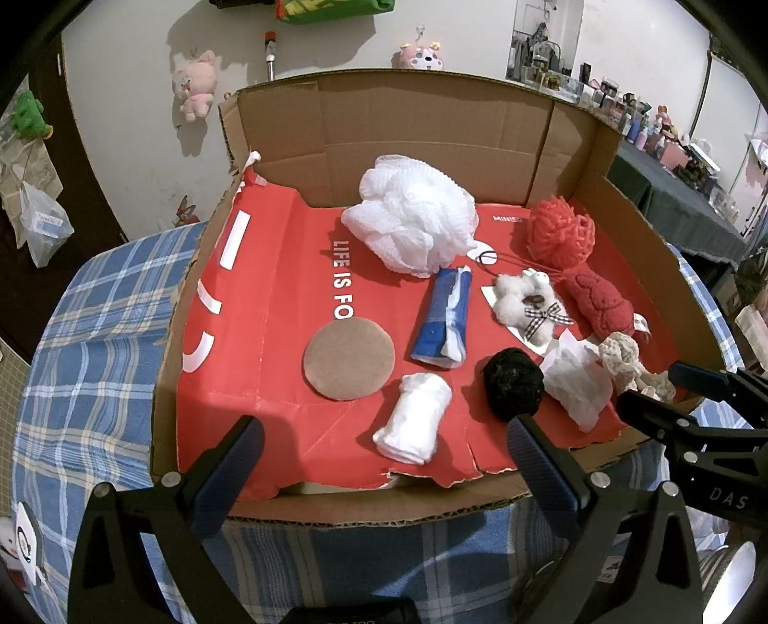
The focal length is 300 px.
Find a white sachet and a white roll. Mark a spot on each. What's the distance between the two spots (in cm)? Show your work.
White sachet: at (576, 379), depth ≈ 16.4 cm
White roll: at (415, 418), depth ≈ 14.1 cm
Gap across the image ≈ 11.3 cm
Depth gap = 16.4 - 14.1 = 2.3 cm
Total distance = √(gap across the image² + depth gap²) = √(11.3² + 2.3²) = 11.5 cm
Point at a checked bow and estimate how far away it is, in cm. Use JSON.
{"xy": [537, 321], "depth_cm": 18.7}
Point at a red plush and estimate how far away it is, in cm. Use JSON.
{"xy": [600, 300], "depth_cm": 18.4}
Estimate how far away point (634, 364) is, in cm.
15.0
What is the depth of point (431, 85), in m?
0.176
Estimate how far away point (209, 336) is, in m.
0.151
